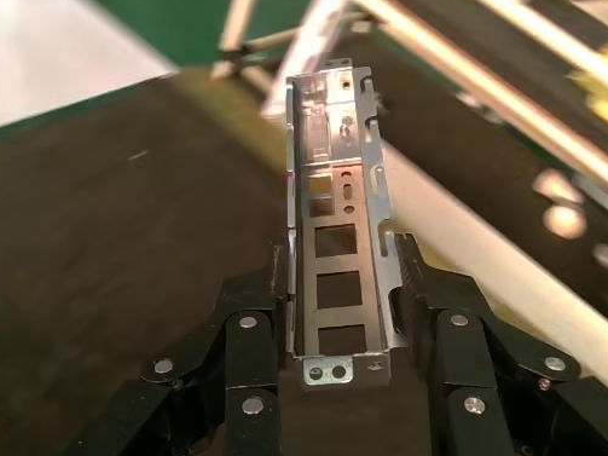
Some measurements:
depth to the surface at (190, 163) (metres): 0.341
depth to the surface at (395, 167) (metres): 0.498
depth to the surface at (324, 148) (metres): 0.193
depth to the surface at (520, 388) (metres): 0.107
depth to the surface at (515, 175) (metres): 1.375
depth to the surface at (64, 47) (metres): 0.560
